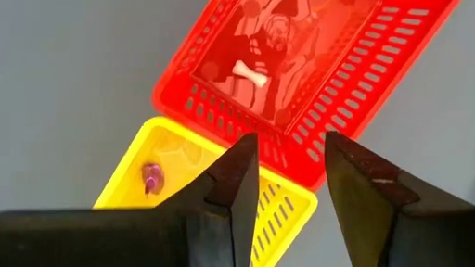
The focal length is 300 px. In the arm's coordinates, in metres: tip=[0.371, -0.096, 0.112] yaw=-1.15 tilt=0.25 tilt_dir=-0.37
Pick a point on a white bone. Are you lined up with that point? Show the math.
White bone: pixel (248, 73)
Spot straight below the gripper: (248, 97)
Offset right in the image ~ -0.001 m
Offset up in the image ~ 0.018 m
Image right, in the arm's axes = (cos(yaw), sin(yaw)) = (cos(-1.15), sin(-1.15)) = (0.408, -0.913)
Image up, in the arm's axes = (-sin(yaw), cos(yaw)) = (0.913, 0.408)
Move = offset right * image right + offset up * image up = -0.001 * (0.408, -0.913) + 0.018 * (0.913, 0.408) = (0.016, 0.008) m
Goal = tip + move = (0.371, -0.096) + (0.016, 0.008) = (0.387, -0.088) m
Length of the move = sqrt(0.016**2 + 0.008**2) = 0.018 m
Lined up (within 0.02 m)? 0.018 < 0.02, so yes
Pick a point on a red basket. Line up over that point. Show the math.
Red basket: pixel (309, 54)
Spot straight below the gripper: (248, 97)
Offset right in the image ~ 0.046 m
Offset up in the image ~ 0.031 m
Image right, in the arm's axes = (cos(yaw), sin(yaw)) = (cos(-1.15), sin(-1.15)) = (0.408, -0.913)
Image up, in the arm's axes = (-sin(yaw), cos(yaw)) = (0.913, 0.408)
Move = offset right * image right + offset up * image up = 0.046 * (0.408, -0.913) + 0.031 * (0.913, 0.408) = (0.047, -0.029) m
Goal = tip + move = (0.371, -0.096) + (0.047, -0.029) = (0.418, -0.125) m
Length of the move = sqrt(0.047**2 + (-0.029)**2) = 0.055 m
Lined up already (within 0.02 m)? 0.055 >= 0.02, so no
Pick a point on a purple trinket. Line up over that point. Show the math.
Purple trinket: pixel (152, 178)
Spot straight below the gripper: (248, 97)
Offset right in the image ~ -0.070 m
Offset up in the image ~ -0.058 m
Image right, in the arm's axes = (cos(yaw), sin(yaw)) = (cos(-1.15), sin(-1.15)) = (0.408, -0.913)
Image up, in the arm's axes = (-sin(yaw), cos(yaw)) = (0.913, 0.408)
Move = offset right * image right + offset up * image up = -0.070 * (0.408, -0.913) + (-0.058) * (0.913, 0.408) = (-0.082, 0.040) m
Goal = tip + move = (0.371, -0.096) + (-0.082, 0.040) = (0.289, -0.056) m
Length of the move = sqrt((-0.082)**2 + 0.040**2) = 0.091 m
Lined up already (within 0.02 m)? 0.091 >= 0.02, so no
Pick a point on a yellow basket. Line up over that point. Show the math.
Yellow basket: pixel (175, 170)
Spot straight below the gripper: (248, 97)
Offset right in the image ~ -0.054 m
Offset up in the image ~ -0.054 m
Image right, in the arm's axes = (cos(yaw), sin(yaw)) = (cos(-1.15), sin(-1.15)) = (0.408, -0.913)
Image up, in the arm's axes = (-sin(yaw), cos(yaw)) = (0.913, 0.408)
Move = offset right * image right + offset up * image up = -0.054 * (0.408, -0.913) + (-0.054) * (0.913, 0.408) = (-0.071, 0.027) m
Goal = tip + move = (0.371, -0.096) + (-0.071, 0.027) = (0.300, -0.069) m
Length of the move = sqrt((-0.071)**2 + 0.027**2) = 0.076 m
Lined up already (within 0.02 m)? 0.076 >= 0.02, so no
